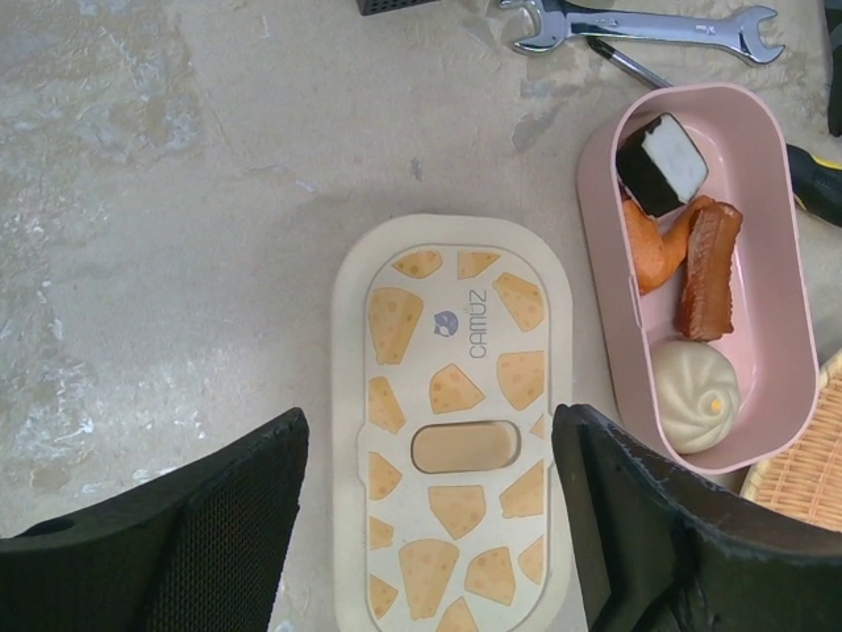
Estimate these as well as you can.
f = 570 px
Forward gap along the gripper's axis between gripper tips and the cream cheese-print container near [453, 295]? approx. 79 mm
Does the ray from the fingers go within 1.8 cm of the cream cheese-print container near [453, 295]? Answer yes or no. no
